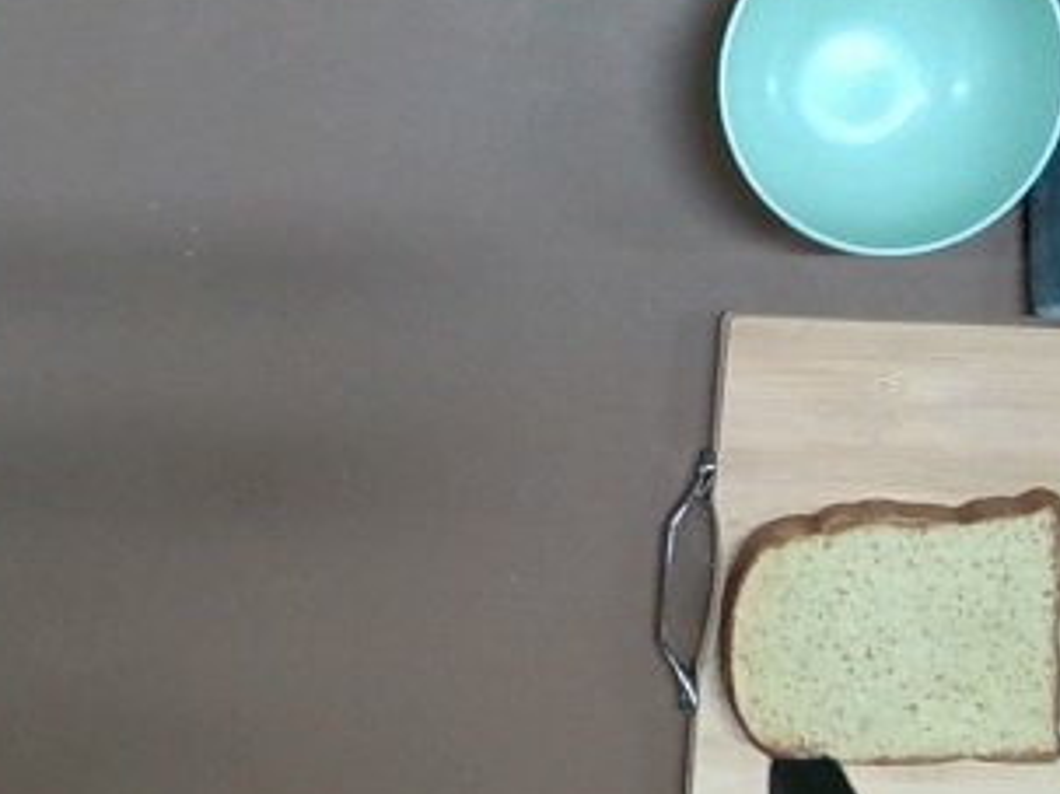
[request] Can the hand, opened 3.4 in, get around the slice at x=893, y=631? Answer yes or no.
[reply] no
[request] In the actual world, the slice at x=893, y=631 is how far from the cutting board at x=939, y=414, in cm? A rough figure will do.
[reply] I'd say 10 cm.
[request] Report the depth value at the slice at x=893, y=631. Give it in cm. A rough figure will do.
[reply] 58 cm or so.
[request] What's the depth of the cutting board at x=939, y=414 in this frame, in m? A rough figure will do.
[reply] About 0.57 m.
